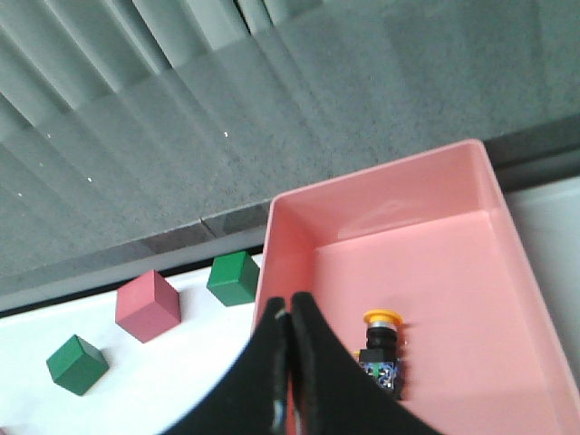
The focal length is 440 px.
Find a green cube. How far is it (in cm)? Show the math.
Location: (77, 364)
Edge pixels: (59, 348), (93, 383)
Span in the image = sqrt((93 - 59)^2 + (383 - 348)^2) = 49 px
Physical span: about 6.4 cm
Distance from the camera = focal length * physical span / span in the image = 440 * 6.4 / 49 = 57.5 cm
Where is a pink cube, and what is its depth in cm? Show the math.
Location: (148, 312)
Edge pixels: (132, 281), (161, 332)
Span in the image = sqrt((161 - 132)^2 + (332 - 281)^2) = 59 px
Physical span: about 7.9 cm
Distance from the camera = focal length * physical span / span in the image = 440 * 7.9 / 59 = 58.9 cm
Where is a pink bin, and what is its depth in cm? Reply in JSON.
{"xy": [411, 236], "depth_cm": 51.8}
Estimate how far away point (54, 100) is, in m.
1.209
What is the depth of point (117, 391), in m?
0.563
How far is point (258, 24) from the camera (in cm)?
100.8
